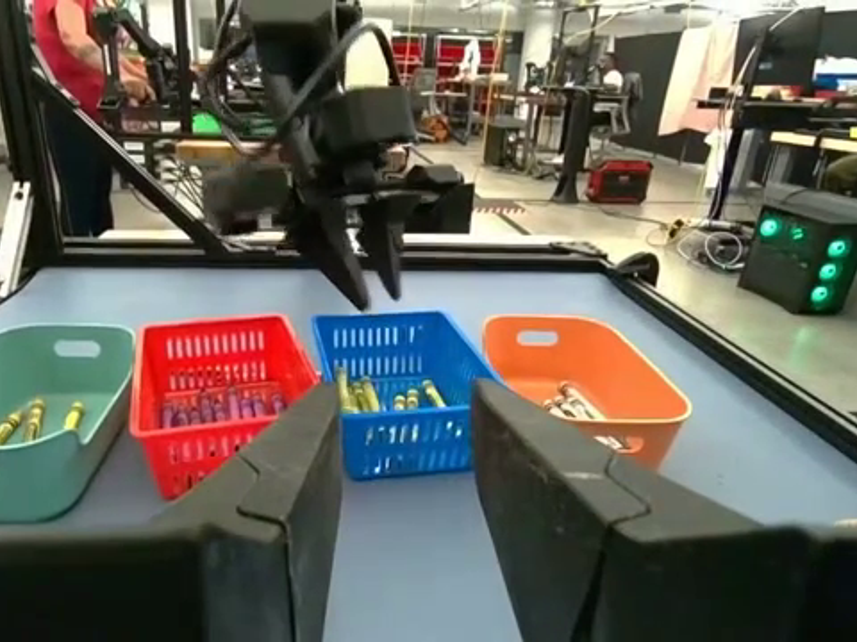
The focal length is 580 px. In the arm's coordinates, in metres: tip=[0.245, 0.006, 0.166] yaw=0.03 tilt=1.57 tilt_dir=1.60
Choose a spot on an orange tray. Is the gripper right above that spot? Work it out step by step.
Orange tray: at (547, 350)
Going straight down, the gripper lands: below the image
Gap right in the image ≈ 0.155 m
Gap up in the image ≈ 0.340 m
Image right, in the arm's axes = (cos(yaw), sin(yaw)) = (cos(0.03), sin(0.03)) = (1.000, 0.030)
Image up, in the arm's axes = (-sin(yaw), cos(yaw)) = (-0.030, 1.000)
Move = gap right × image right + gap up × image up = 0.155 × (1.000, 0.030) + 0.340 × (-0.030, 1.000) = (0.145, 0.345) m
New position = tip + move = (0.245, 0.006) + (0.145, 0.345) = (0.390, 0.351) m
Length of the move = √(0.145² + 0.345²) = 0.374 m
Lined up (within 0.02 m)? 0.374 ≥ 0.02, so no
